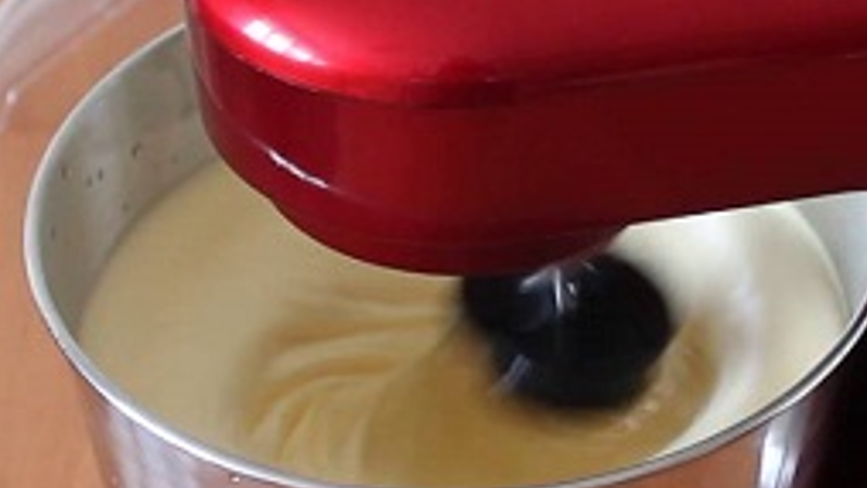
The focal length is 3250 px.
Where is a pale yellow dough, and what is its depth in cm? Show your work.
Location: (407, 349)
Opposite edges: (80, 336), (824, 349)
Apparent size = sqrt((824 - 80)^2 + (349 - 336)^2) = 744 px
True size ≈ 19.7 cm
Depth = focal length * true size / apparent size = 3250 * 19.7 / 744 = 86.1 cm
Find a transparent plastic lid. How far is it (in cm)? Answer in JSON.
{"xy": [63, 11], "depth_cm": 114.1}
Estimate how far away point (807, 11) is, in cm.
71.7
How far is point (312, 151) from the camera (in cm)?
71.9
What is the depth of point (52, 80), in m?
1.129
